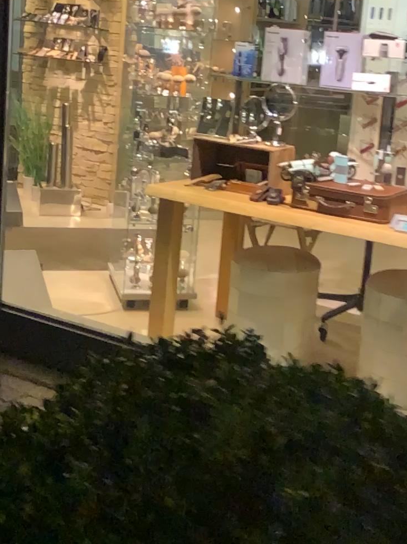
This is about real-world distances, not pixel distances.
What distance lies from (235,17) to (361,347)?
5.70 ft

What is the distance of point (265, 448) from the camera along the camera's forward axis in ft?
3.59

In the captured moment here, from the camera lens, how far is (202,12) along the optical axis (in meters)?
4.33

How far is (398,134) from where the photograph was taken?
3.80m

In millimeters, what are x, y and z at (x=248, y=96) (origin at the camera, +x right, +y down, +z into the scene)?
(205, -801, 4028)

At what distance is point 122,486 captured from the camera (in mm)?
1065

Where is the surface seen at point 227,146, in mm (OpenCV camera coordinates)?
(109, -571, 4050)

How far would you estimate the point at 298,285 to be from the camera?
3.97m

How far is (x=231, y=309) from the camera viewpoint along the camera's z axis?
394cm

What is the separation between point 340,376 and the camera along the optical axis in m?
1.41

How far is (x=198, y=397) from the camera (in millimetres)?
1178

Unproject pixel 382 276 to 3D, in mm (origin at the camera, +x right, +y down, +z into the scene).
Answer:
(747, 19, 3728)

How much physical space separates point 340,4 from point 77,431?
3415mm

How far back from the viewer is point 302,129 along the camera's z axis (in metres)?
4.30
